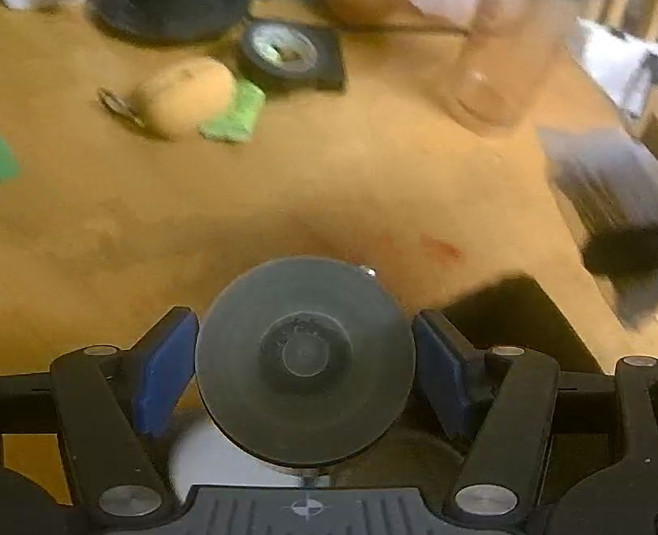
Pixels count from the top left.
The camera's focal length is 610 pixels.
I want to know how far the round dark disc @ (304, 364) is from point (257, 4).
44.8 centimetres
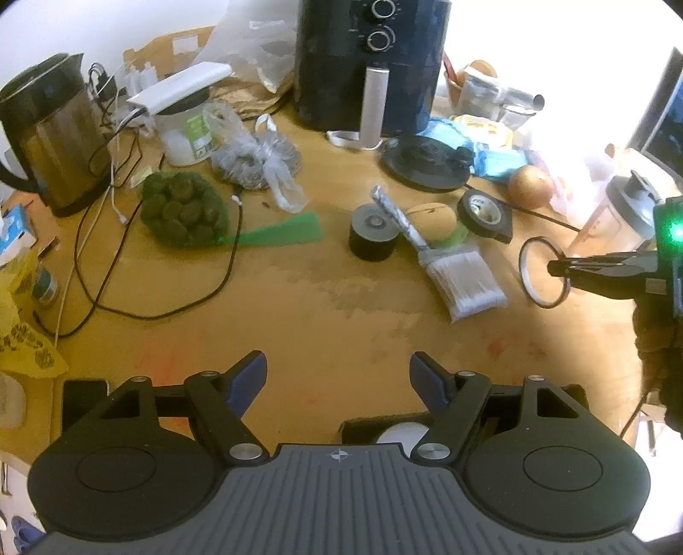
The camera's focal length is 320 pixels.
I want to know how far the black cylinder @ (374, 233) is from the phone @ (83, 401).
35.1 centimetres
